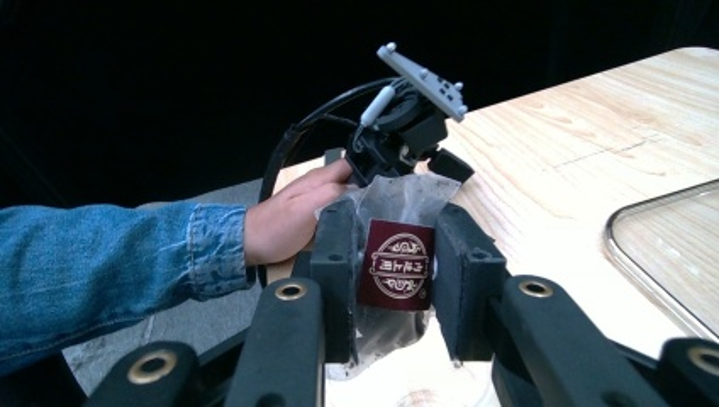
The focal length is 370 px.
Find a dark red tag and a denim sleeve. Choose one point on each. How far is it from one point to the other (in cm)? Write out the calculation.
Dark red tag: at (395, 278), depth: about 9.1 cm
Denim sleeve: at (104, 263), depth: about 25.3 cm
Offset in the image plane: about 18.7 cm
Depth offset = 25.3 - 9.1 = 16.2 cm
Total distance = sqrt(offset in the image plane^2 + depth offset^2) = sqrt(18.7^2 + 16.2^2) = 24.7 cm
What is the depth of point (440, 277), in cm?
8.8
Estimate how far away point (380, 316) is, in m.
0.094
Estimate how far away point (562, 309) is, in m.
0.062
